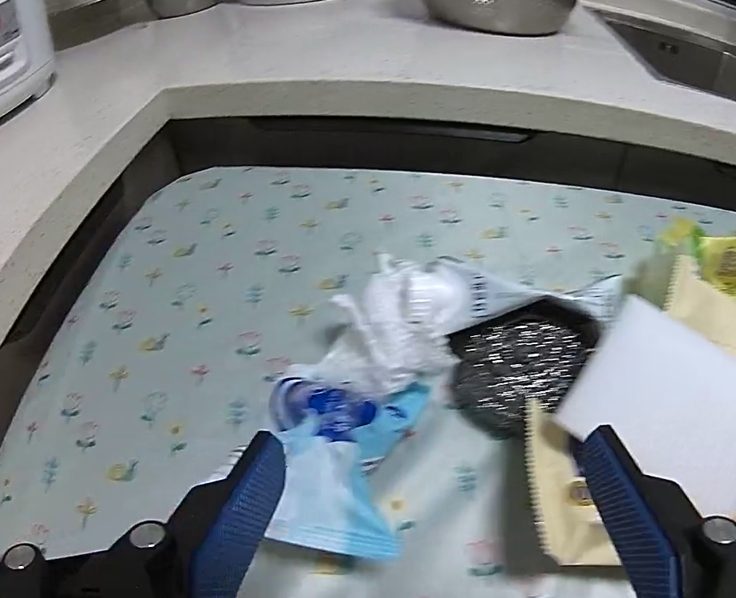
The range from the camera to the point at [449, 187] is 42.9 centimeters.
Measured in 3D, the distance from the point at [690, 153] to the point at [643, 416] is 39.0 centimeters.
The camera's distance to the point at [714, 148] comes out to 41.6 centimeters.
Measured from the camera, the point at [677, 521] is 6.9 centimeters away.
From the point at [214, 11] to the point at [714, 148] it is 78.2 centimeters.
